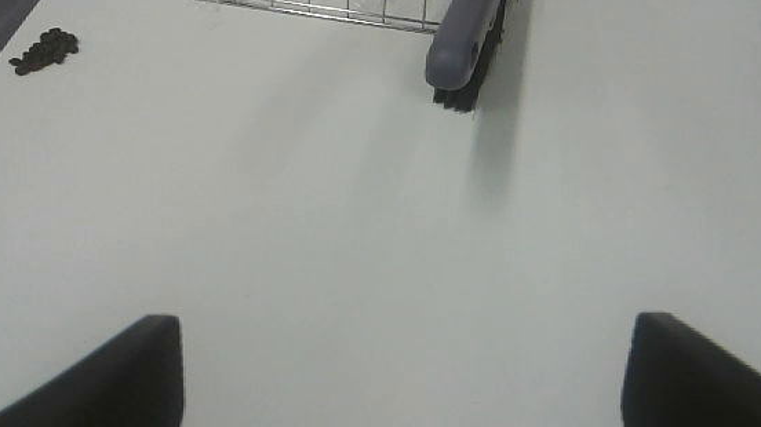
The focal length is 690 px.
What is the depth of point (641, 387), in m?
0.11
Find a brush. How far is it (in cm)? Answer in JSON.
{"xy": [473, 7], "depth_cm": 46.4}
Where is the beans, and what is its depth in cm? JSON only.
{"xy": [47, 48], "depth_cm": 58.8}
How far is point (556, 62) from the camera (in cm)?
62.6
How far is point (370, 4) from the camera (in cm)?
67.6
